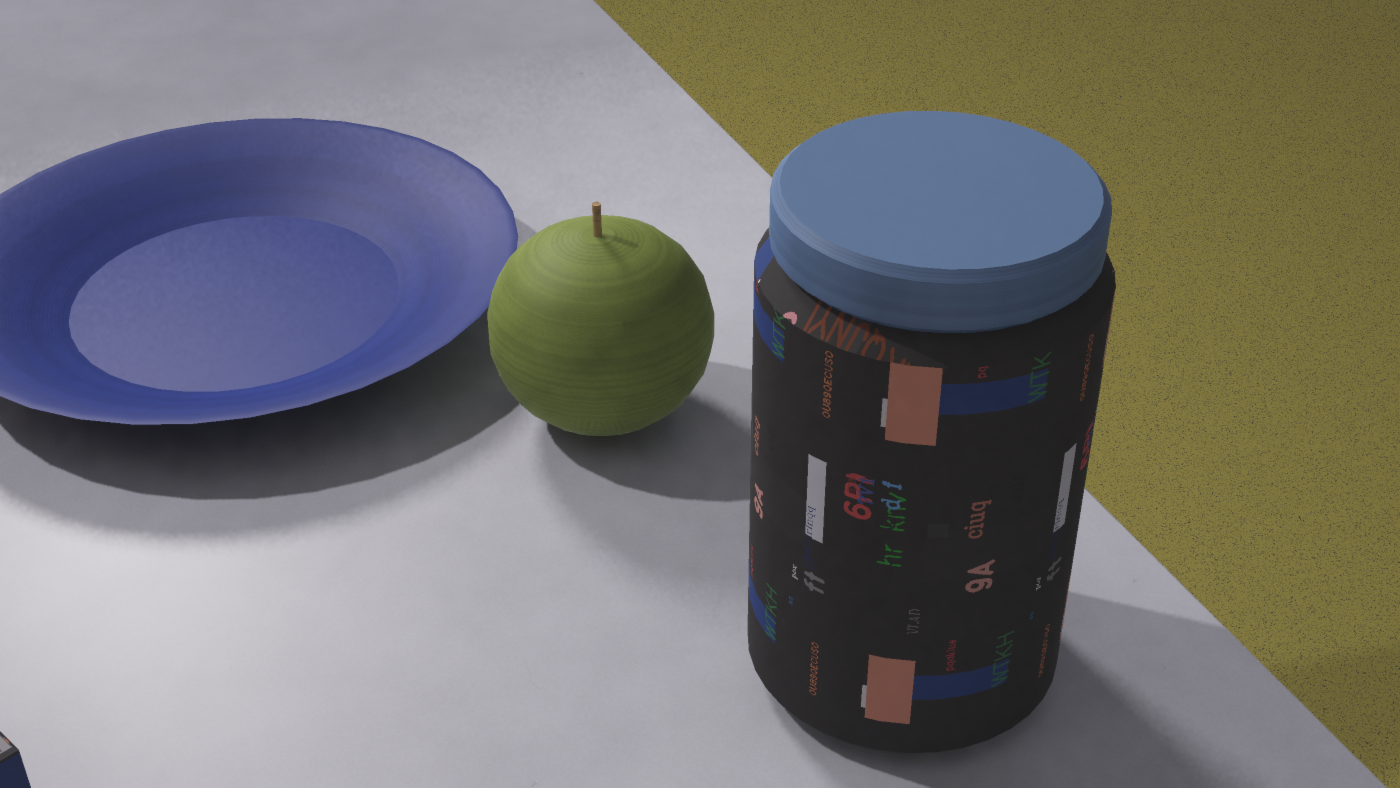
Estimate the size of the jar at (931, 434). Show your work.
True size: about 14.9 cm
Edge pixels: (926, 752), (937, 111)
Apparent size = sqrt((937 - 926)^2 + (752 - 111)^2) = 641 px
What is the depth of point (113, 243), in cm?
61.3
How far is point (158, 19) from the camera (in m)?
0.775
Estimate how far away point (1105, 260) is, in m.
0.389
